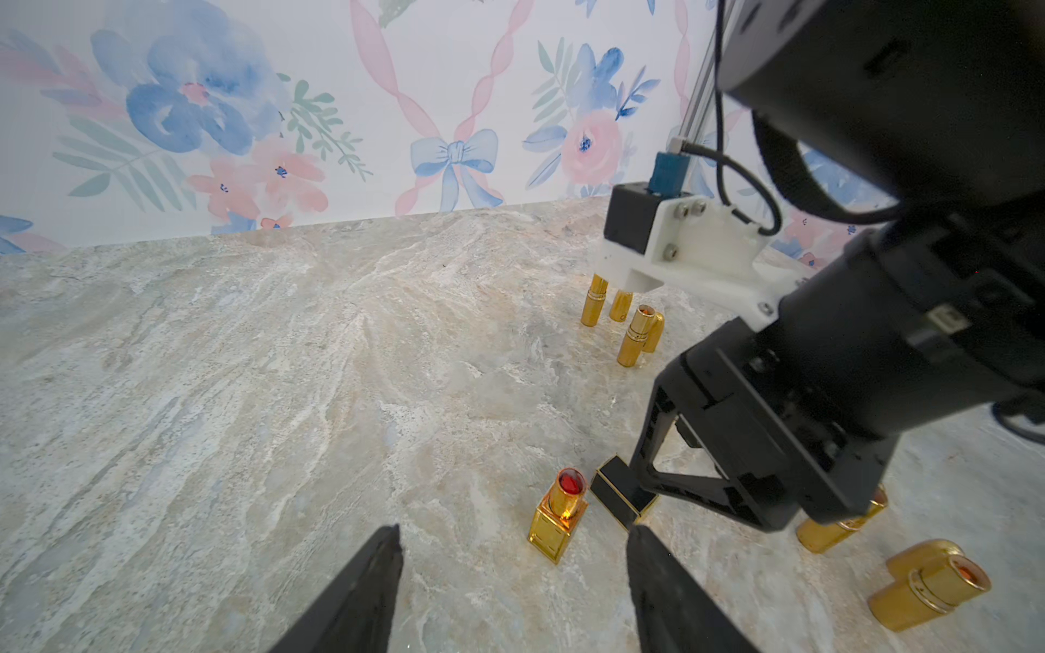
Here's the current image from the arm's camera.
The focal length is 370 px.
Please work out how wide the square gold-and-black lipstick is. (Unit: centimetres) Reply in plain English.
Best guess: 2.3 cm.

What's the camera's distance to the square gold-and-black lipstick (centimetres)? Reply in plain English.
Somewhere near 20.3 cm.

